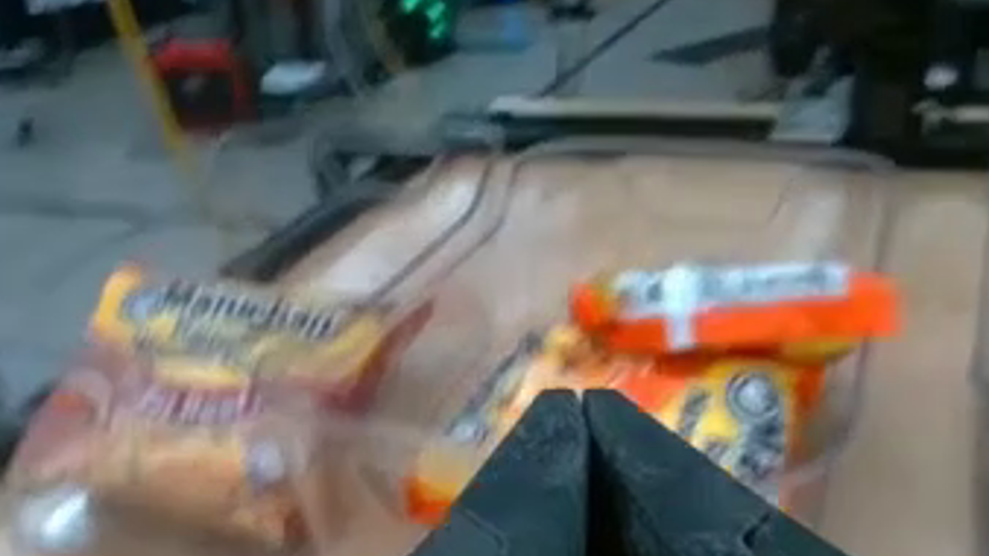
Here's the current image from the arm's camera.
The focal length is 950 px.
1. How far away does the orange Maruchan packet at <794, 314> sit from the point where this was shot?
0.33 m
2. Give your best guess for how wide the orange Maruchan packet at <794, 314> is.
0.03 m
3. Give the true size of the orange Maruchan packet at <794, 314> along its longest axis.
0.11 m
